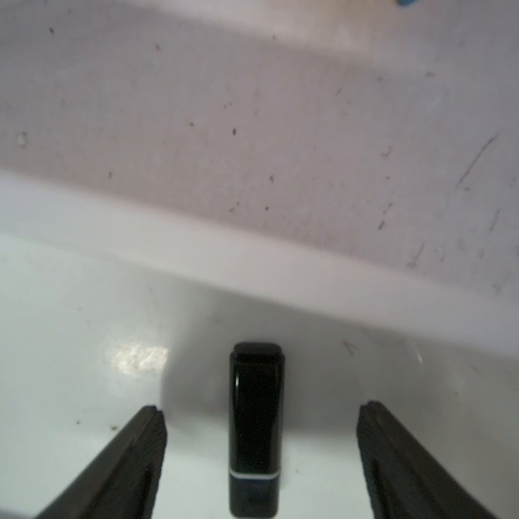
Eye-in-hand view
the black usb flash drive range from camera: 4 in.
